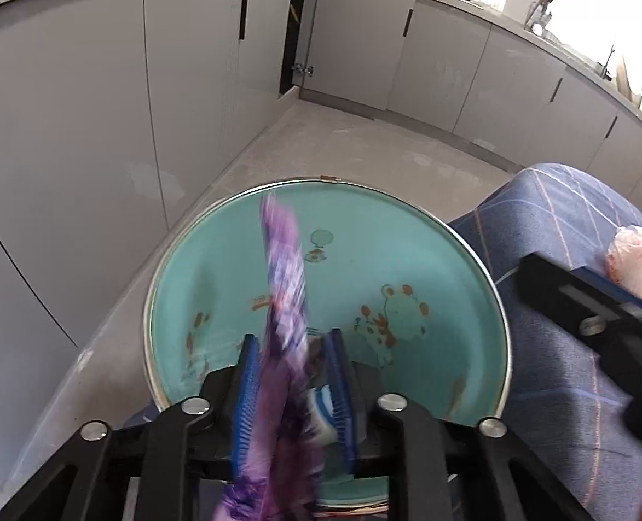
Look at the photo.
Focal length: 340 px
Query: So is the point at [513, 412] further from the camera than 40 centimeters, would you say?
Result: No
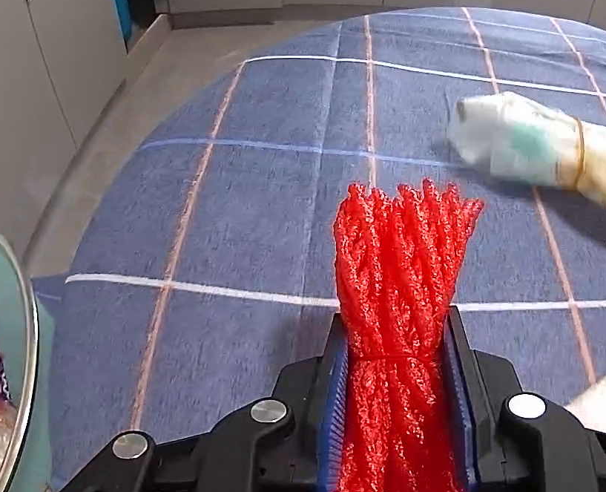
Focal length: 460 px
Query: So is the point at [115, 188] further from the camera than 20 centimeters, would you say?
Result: Yes
